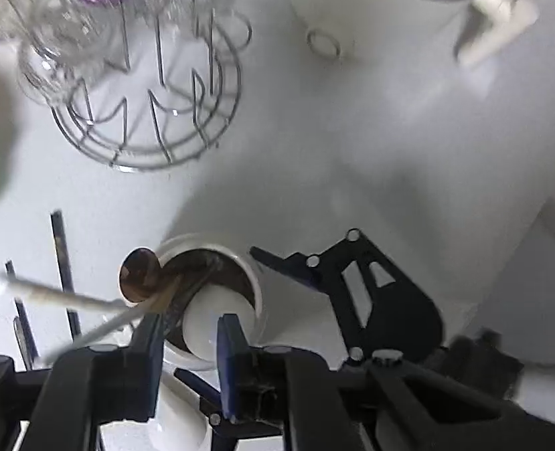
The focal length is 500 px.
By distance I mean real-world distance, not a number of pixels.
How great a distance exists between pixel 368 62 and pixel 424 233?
171mm

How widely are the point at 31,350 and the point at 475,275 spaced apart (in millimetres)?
407

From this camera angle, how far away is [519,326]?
0.548 meters

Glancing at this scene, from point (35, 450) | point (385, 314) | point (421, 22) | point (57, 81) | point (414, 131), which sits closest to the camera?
point (35, 450)

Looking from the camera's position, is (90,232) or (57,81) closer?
(57,81)

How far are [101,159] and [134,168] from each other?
0.096ft

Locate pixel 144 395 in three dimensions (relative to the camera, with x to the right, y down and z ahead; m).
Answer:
(-0.027, 0.037, 0.101)

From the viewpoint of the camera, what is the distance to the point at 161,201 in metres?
0.409

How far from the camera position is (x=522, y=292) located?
547mm

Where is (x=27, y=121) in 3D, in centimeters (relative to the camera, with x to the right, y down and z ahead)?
(-21.7, -9.2, 39.6)

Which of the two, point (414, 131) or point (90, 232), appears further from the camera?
point (414, 131)

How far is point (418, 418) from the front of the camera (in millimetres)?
77

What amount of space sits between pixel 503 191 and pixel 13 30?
0.506 meters

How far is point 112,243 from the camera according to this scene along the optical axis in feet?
1.299

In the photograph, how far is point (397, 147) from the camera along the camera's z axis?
46.2cm

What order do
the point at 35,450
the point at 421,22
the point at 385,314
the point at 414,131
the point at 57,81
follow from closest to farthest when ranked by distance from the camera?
1. the point at 35,450
2. the point at 385,314
3. the point at 57,81
4. the point at 421,22
5. the point at 414,131

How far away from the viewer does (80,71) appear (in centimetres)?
32.9

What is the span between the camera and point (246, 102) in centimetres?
43.8

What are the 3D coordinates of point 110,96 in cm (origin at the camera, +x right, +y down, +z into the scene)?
(-14.4, -11.4, 41.3)

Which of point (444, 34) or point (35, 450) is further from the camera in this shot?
point (444, 34)

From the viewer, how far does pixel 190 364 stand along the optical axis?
0.932 ft

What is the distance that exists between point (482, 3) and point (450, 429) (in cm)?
41.5

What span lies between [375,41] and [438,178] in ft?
0.465
